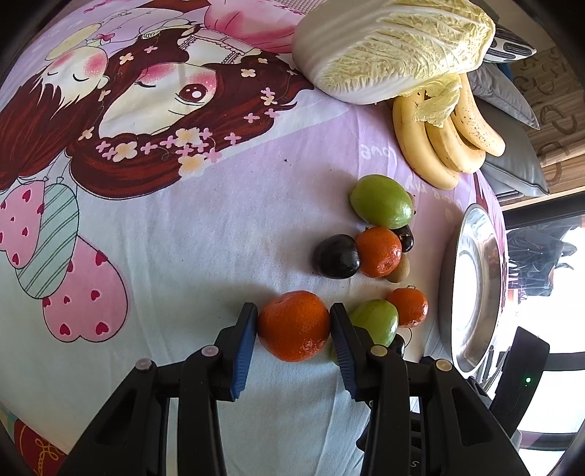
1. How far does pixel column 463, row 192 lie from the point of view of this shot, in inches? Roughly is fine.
11in
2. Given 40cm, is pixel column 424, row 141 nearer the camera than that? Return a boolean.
true
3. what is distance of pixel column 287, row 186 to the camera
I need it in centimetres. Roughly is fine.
15cm
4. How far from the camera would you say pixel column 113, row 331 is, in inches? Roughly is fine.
4in
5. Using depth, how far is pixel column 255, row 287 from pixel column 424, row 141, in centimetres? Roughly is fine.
22cm
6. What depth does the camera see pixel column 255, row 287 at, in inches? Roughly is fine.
5in
